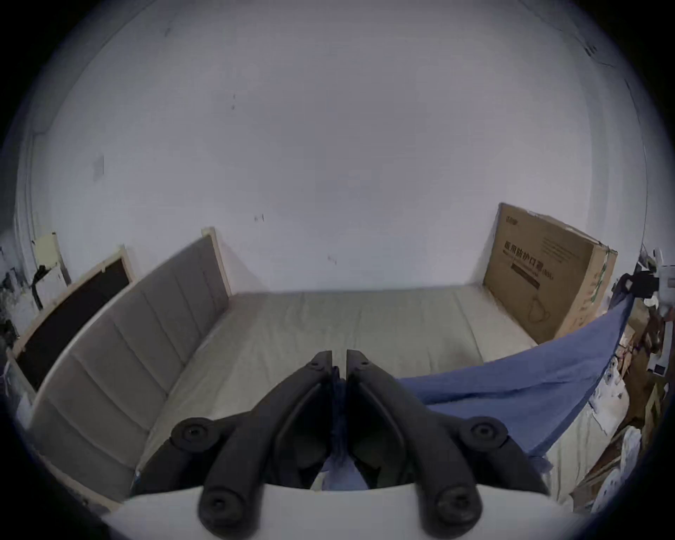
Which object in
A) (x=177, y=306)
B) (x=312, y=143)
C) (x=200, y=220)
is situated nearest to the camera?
(x=177, y=306)

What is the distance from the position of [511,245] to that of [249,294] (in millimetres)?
1417

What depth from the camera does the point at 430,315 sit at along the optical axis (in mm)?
804

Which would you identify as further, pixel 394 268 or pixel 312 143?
pixel 394 268

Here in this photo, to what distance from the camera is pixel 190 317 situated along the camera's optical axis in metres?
0.640

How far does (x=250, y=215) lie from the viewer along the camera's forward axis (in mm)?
852

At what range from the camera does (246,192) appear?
0.803 metres

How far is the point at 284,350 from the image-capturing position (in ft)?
2.206

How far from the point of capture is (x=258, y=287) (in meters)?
1.022

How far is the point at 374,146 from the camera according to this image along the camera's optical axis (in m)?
0.727

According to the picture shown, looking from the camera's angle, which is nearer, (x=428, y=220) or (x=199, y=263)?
(x=199, y=263)

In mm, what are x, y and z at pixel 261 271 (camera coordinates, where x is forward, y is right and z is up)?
(981, -391, -3)

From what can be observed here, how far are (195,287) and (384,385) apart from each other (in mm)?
876

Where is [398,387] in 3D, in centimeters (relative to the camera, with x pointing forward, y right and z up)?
(7.2, 2.5, -4.8)

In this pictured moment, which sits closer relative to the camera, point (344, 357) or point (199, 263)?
point (344, 357)

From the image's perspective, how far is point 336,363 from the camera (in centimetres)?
62.0

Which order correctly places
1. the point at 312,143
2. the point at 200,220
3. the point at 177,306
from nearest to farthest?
1. the point at 177,306
2. the point at 312,143
3. the point at 200,220

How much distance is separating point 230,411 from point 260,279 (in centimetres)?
67.9

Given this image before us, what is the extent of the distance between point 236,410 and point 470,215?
4.176 ft

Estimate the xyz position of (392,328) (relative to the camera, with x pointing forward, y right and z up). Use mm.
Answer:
(758, 219, -228)

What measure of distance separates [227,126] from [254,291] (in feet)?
2.791

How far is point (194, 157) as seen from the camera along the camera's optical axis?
27.53 inches

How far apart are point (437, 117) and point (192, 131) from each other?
1139 millimetres
